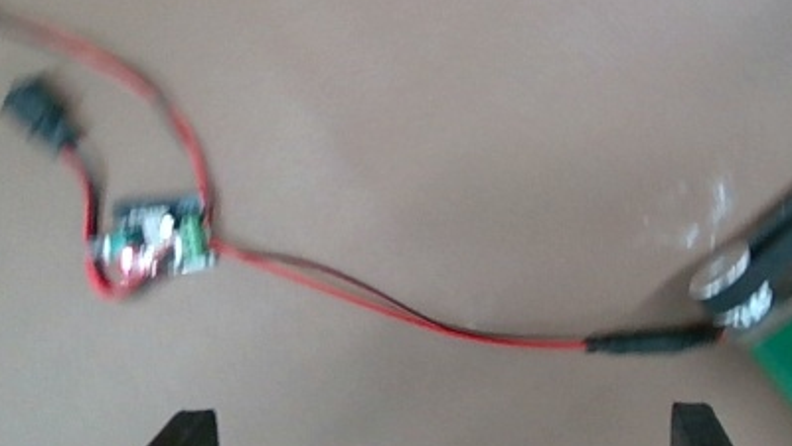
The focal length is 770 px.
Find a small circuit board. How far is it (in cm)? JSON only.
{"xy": [160, 235], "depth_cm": 37.1}
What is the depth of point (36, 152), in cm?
38.6
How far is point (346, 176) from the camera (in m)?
0.367
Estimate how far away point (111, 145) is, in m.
0.381
